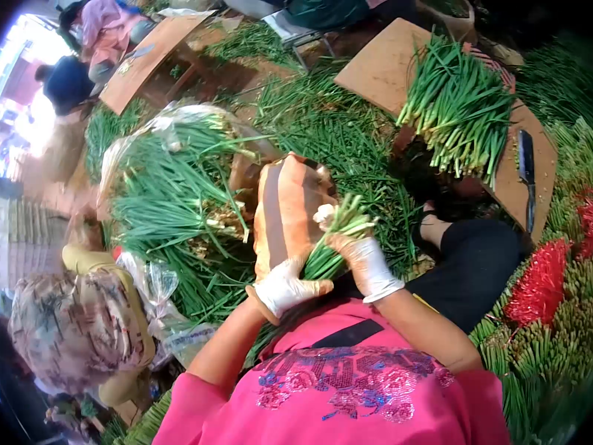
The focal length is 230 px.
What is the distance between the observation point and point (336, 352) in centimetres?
23.4

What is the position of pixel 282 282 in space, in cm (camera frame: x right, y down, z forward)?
(-2.0, 8.6, 31.9)

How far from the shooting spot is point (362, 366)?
0.20 meters

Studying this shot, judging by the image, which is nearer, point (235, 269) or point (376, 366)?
point (376, 366)

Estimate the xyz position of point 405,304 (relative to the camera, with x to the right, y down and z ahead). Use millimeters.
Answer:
(150, 113, 275)

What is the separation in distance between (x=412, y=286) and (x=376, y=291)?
176mm

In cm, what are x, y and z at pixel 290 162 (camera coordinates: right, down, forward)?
(-1.2, -11.5, 42.8)

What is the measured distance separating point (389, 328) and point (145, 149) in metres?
0.76

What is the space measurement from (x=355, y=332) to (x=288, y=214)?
22.4 cm

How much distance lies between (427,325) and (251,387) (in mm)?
239

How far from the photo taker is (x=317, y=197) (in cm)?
41.3

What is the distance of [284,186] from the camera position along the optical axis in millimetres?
402

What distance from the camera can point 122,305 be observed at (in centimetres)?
56.3

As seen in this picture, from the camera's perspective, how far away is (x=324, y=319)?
1.093 ft

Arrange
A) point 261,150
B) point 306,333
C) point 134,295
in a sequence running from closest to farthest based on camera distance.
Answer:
1. point 306,333
2. point 261,150
3. point 134,295

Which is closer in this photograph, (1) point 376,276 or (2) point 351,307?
(1) point 376,276

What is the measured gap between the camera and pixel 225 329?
0.971 ft

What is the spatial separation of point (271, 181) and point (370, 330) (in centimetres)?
30.6

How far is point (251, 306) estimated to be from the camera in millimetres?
302

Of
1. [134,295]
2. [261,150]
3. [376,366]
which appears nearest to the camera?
[376,366]

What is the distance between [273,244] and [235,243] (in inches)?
7.70

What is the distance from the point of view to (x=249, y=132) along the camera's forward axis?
51.8 centimetres
